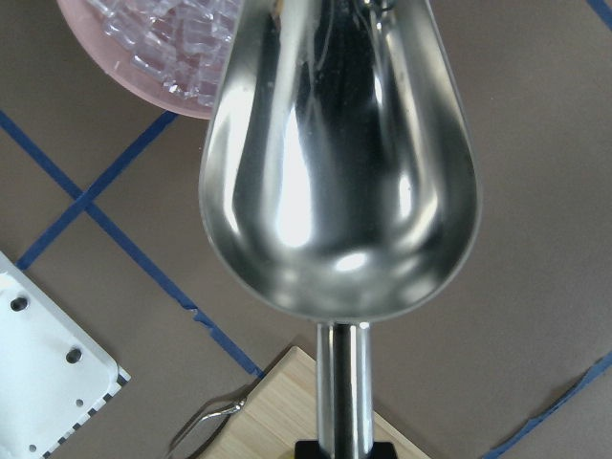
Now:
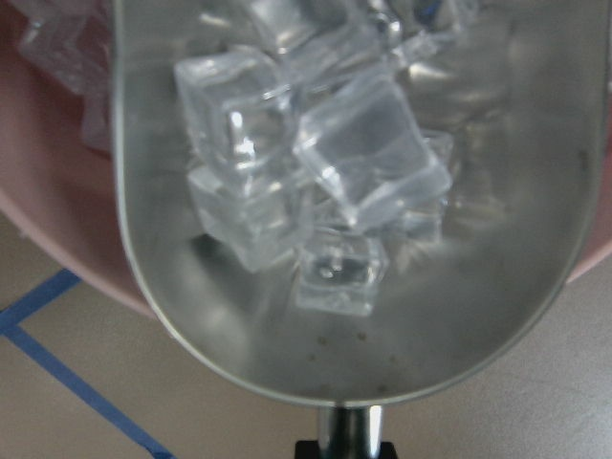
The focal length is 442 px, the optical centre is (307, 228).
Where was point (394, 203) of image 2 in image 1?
out of view
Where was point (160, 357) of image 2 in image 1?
[180, 218]
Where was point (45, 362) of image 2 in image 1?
[109, 229]
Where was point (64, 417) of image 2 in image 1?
[122, 275]
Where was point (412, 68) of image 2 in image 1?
out of view
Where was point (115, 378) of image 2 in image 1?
[153, 238]
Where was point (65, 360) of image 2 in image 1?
[121, 227]
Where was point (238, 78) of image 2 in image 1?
out of view
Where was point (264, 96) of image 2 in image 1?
out of view
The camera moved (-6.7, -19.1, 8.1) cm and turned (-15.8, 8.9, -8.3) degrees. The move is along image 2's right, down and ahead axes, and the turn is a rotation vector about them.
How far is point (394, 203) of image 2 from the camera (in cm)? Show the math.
In image 1: out of view, so can't triangulate
Depth by eye: about 11.0 cm
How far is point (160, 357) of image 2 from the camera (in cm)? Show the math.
In image 1: (180, 218)
Lens distortion: small
With the camera's turn undone = (180, 218) rotated by (15.8, -8.9, 8.3) degrees = (105, 61)
Parallax in y = 61 - 357 = -296 px
Pixels from centre = 61 - 228 = -167 px
Depth = (focal length * move down - pixels from centre * move ahead) / parallax = (442 * (-19.1) - (-167) * 8.1) / (-296) = (-8442.2 - (-1352.7)) / (-296) = -7089.5 / (-296) = 24.0 cm
